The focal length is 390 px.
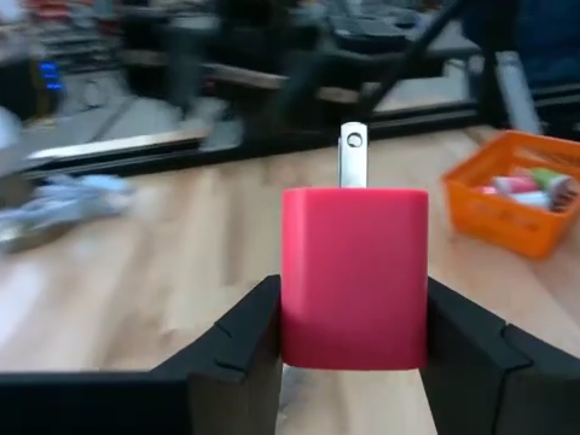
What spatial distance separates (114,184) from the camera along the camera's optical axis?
1.602 feet

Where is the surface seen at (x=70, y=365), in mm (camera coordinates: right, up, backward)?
(-166, -112, -305)

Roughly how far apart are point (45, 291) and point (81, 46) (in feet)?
17.09

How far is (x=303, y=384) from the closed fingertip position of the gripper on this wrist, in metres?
0.18

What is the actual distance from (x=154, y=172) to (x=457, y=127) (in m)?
0.47

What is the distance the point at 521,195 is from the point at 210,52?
1.034ft

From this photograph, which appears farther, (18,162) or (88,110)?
(88,110)

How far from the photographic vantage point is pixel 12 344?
332 mm

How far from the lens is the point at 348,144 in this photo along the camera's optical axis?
0.10 metres

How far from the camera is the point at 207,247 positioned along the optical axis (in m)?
0.42

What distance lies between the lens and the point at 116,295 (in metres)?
0.37

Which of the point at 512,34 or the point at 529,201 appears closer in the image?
the point at 529,201

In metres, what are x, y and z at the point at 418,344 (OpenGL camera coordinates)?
(0.028, -0.027, -0.082)

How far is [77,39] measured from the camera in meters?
4.63

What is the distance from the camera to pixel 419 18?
0.98 meters

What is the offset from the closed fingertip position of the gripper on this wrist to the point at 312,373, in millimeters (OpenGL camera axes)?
(-2, -88, -160)

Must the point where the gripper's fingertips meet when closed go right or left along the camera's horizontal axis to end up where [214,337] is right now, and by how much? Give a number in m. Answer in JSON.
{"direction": "left", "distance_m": 0.031}

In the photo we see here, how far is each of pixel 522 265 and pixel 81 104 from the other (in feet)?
14.45

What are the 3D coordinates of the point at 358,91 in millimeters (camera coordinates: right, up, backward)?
(53, 97, -298)

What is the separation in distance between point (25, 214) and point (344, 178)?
1.521 ft

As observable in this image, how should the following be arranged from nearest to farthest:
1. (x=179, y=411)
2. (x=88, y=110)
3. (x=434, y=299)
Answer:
(x=179, y=411) < (x=434, y=299) < (x=88, y=110)

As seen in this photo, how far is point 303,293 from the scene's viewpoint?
0.276 ft

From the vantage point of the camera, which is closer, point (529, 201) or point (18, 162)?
point (529, 201)

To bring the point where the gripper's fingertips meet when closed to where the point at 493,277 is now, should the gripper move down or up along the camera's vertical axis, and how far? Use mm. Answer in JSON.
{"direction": "down", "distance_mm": 31}

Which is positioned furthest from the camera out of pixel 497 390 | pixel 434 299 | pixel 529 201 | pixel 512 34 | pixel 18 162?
pixel 512 34

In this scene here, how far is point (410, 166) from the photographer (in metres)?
0.51
